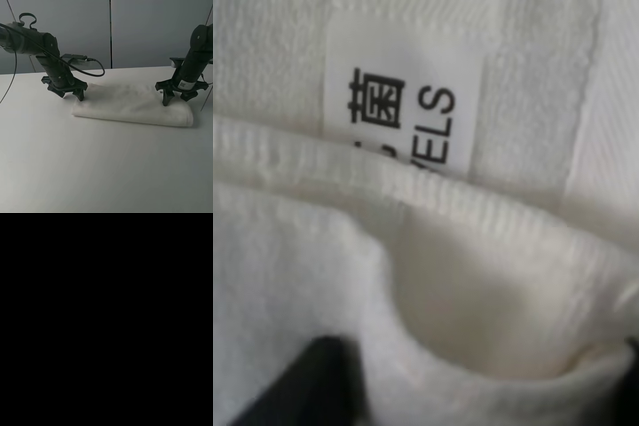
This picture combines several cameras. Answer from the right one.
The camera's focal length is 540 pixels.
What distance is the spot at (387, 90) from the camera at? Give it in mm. Looks like 106 mm.
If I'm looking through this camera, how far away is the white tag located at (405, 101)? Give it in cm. I'd estimate 10.6 cm.
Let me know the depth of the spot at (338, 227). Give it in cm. The camera is 10.5 cm from the spot at (338, 227).
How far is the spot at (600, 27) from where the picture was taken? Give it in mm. The spot at (600, 27) sits about 97 mm away.
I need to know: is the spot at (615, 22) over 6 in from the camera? No
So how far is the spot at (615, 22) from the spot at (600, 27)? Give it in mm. Roughly 3 mm in a straight line.
